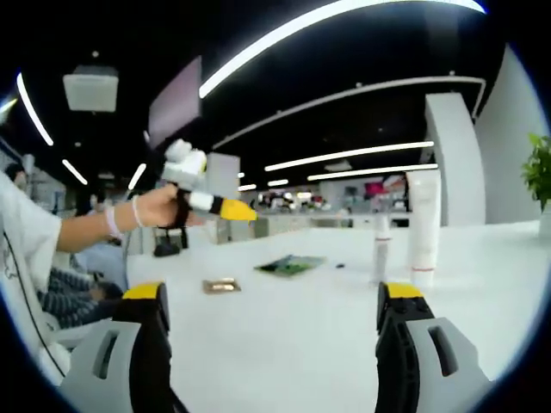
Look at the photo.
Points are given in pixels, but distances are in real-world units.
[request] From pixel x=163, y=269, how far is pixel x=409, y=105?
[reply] 3.83 meters or so.
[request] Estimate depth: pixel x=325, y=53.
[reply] 1.67 meters, roughly.
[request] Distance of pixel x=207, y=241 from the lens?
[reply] Approximately 2.06 meters.
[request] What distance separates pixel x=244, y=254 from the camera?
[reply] About 0.56 meters from the camera.
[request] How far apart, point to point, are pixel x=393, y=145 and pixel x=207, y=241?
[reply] It comes to 4.56 meters.
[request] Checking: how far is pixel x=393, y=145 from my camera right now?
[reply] 3.70 meters, roughly.
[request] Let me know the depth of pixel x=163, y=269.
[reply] Depth: 0.36 meters.
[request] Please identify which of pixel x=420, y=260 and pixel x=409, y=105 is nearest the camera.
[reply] Looks like pixel x=420, y=260.
